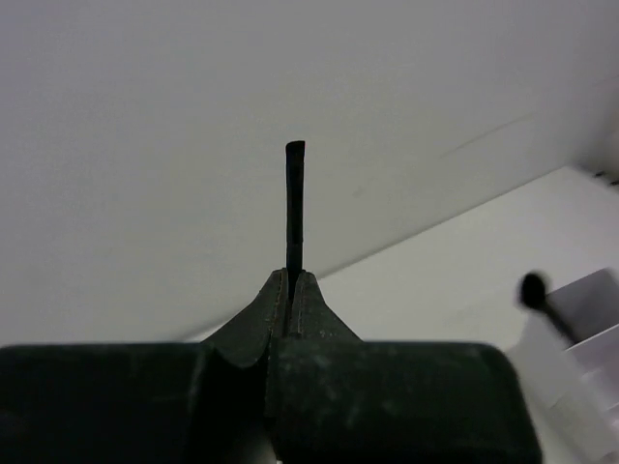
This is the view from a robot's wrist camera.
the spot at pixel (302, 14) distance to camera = 36 cm
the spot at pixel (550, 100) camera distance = 57 cm
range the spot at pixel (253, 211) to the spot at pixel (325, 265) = 16 cm
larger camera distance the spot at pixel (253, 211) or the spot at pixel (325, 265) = The spot at pixel (325, 265)
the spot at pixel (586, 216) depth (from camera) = 60 cm
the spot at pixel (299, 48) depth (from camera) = 38 cm
